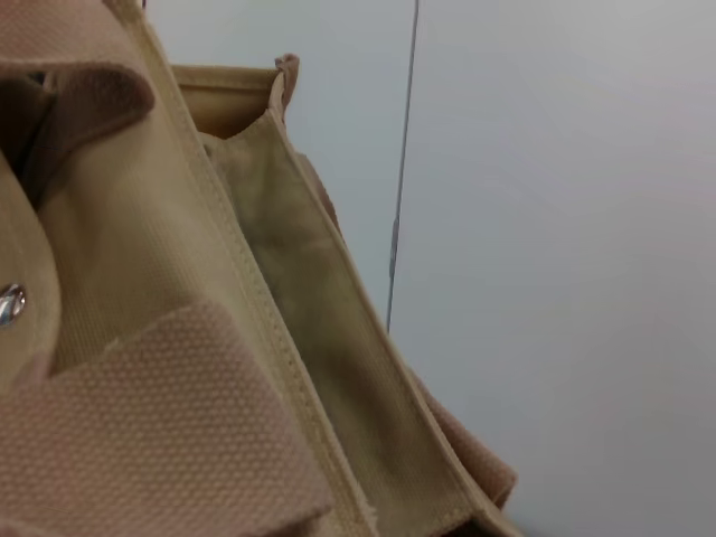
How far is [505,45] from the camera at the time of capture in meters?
0.511

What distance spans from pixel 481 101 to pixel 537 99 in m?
0.044

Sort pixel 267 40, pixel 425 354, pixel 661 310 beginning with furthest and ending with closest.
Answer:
pixel 267 40 > pixel 425 354 > pixel 661 310

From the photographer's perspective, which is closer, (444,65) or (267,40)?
(444,65)

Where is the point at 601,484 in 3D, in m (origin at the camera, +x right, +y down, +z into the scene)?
(0.165, 0.150, 0.479)

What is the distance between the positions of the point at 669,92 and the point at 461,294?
20.2 cm

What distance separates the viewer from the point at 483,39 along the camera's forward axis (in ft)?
1.707

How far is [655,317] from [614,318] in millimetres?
25

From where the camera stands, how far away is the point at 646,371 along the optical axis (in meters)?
0.461

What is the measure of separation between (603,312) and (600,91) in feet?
0.505

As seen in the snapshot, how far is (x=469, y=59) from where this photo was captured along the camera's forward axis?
0.527 meters

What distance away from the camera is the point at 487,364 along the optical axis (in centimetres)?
52.0

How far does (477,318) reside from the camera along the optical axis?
1.718 feet

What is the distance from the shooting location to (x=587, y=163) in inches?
18.83

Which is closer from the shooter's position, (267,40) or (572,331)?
(572,331)

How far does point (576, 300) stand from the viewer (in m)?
0.484

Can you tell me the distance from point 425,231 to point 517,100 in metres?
0.122

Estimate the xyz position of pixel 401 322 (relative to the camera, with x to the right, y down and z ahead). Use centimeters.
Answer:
(3.0, 4.4, 56.1)

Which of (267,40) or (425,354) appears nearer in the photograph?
(425,354)

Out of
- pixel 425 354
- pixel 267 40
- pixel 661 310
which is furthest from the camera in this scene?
pixel 267 40

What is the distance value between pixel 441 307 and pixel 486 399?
0.261 feet

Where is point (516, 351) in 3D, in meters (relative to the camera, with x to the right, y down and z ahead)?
(0.113, 0.061, 0.507)

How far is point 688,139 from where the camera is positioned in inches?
17.57
